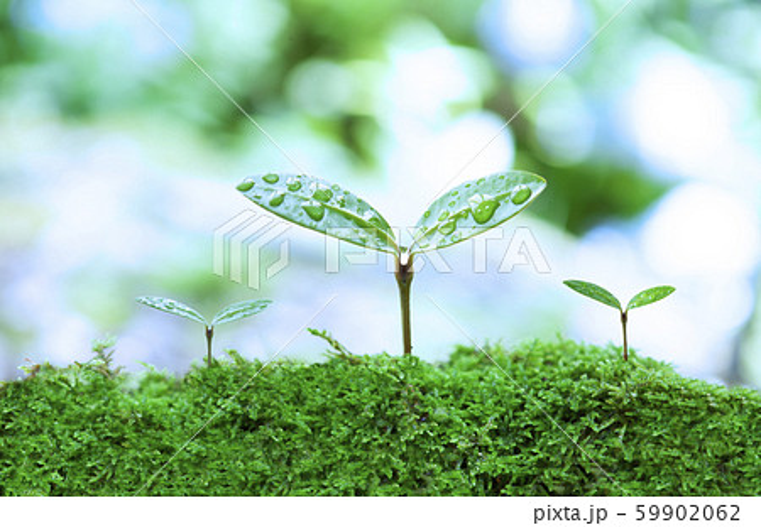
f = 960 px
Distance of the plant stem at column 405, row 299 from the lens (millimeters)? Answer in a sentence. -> I'd say 174 millimeters.
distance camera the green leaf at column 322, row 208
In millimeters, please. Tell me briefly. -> Roughly 168 millimeters from the viewpoint.
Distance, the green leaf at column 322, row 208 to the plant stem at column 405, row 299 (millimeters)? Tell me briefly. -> About 23 millimeters, straight-line.
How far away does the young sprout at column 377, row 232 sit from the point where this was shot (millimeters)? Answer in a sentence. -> The camera is 170 millimeters from the young sprout at column 377, row 232.
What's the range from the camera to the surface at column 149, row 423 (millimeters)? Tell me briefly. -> Roughly 174 millimeters from the viewpoint.
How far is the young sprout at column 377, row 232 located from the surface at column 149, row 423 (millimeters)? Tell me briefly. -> approx 54 millimeters
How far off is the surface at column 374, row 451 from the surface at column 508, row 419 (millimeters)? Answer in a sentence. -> I'd say 24 millimeters.
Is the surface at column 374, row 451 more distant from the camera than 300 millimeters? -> no
